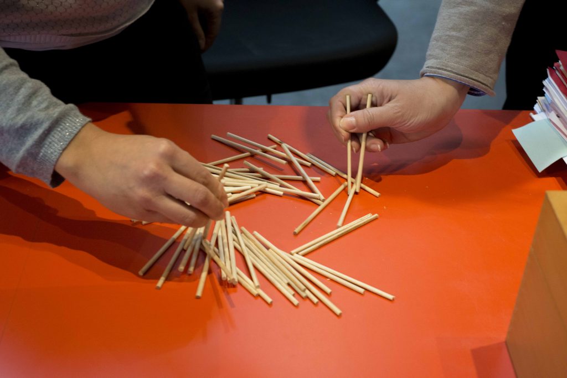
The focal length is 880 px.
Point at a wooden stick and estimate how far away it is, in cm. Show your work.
Location: (349, 278)
Edges: (295, 257), (393, 299)
Size in pixels = √((393 - 295)² + (299 - 257)²) = 107 px
True size ≈ 12.0 cm
Depth = focal length × true size / size in pixels = 880 × 12.0 / 107 = 98.7 cm
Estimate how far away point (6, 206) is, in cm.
110.3
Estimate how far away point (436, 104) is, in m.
1.160
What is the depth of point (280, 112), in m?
1.281
